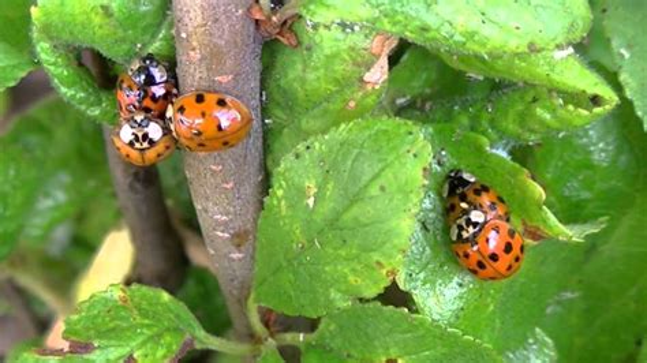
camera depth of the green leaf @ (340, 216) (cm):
14.1
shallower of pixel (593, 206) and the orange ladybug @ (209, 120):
orange ladybug @ (209, 120)
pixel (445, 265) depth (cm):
15.1
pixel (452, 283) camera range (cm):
15.1
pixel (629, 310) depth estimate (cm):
16.8
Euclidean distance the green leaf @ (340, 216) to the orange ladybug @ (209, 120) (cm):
1.4
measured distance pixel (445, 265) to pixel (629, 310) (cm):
2.7
